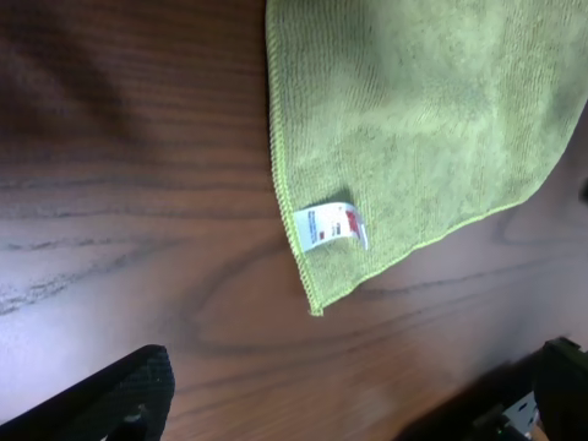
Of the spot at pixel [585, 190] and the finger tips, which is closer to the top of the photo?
The spot at pixel [585, 190]
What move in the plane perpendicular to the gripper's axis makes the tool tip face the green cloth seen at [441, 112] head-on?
Right 5.3 cm, then up 3.0 cm
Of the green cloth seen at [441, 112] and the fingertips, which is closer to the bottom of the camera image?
The fingertips
